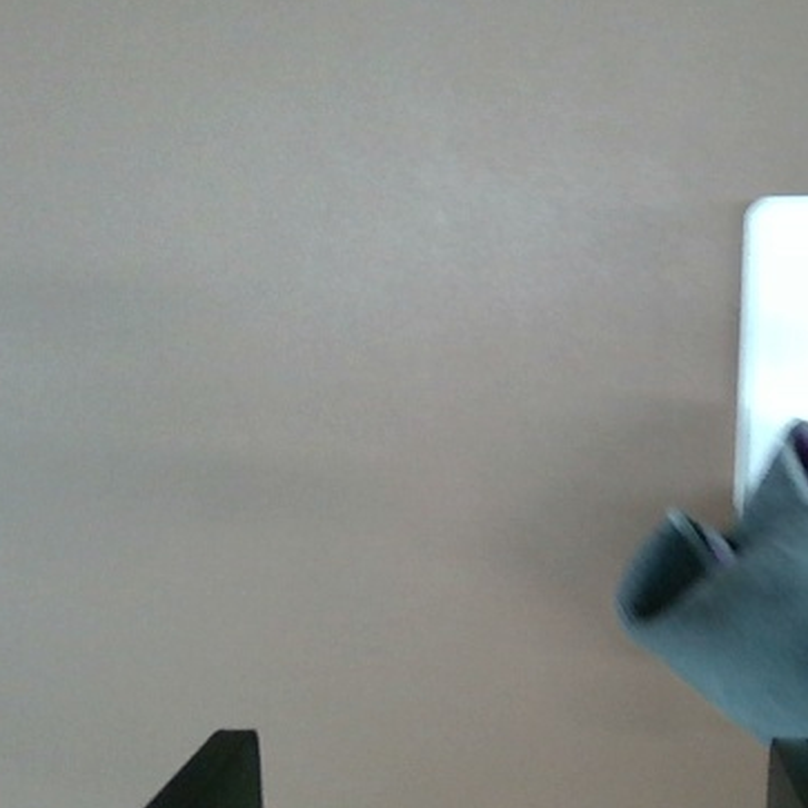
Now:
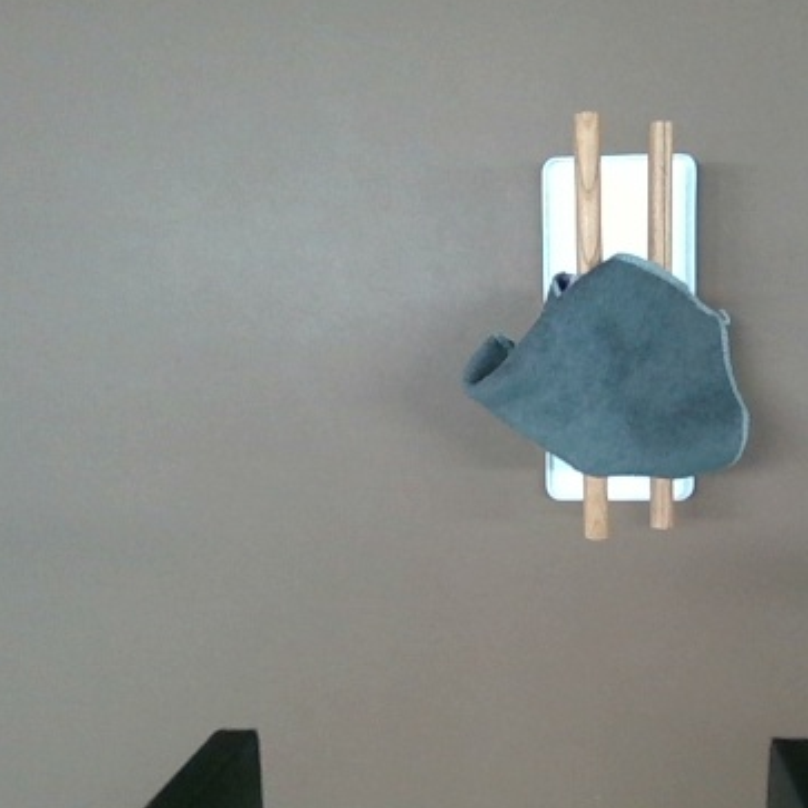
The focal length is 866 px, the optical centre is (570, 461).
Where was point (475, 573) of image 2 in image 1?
[609, 805]
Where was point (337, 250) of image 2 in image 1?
[419, 331]
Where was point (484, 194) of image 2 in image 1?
[649, 252]
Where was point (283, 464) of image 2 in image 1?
[339, 632]
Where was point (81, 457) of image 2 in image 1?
[69, 599]
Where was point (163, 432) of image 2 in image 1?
[175, 576]
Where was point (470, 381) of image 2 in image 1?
[633, 611]
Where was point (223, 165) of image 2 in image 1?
[254, 199]
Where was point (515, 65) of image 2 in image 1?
[711, 41]
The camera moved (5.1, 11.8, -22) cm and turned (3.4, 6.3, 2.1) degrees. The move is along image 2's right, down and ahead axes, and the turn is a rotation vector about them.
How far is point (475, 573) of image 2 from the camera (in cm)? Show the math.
Match in image 1: (609, 805)
Lens distortion: small
Without the rotation = (609, 805) rotated by (-3.4, -6.3, -2.1) degrees = (527, 866)
Disparity in y = 866 - 573 = 293 px
Pixels from centre = 866 - 461 = 405 px
Depth = (focal length * move down - pixels from centre * move ahead) / disparity = (866 * 11.8 - 405 * (-22)) / 293 = (10218.8 - (-8910)) / 293 = 19128.8 / 293 = 65.3 cm
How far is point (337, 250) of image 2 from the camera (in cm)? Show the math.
Match in image 1: (419, 331)
Lens distortion: small
Without the rotation = (419, 331) rotated by (-3.4, -6.3, -2.1) degrees = (316, 388)
Disparity in y = 388 - 250 = 138 px
Pixels from centre = 388 - 461 = -73 px
Depth = (focal length * move down - pixels from centre * move ahead) / disparity = (866 * 11.8 - (-73) * (-22)) / 138 = (10218.8 - 1606) / 138 = 8612.8 / 138 = 62.4 cm
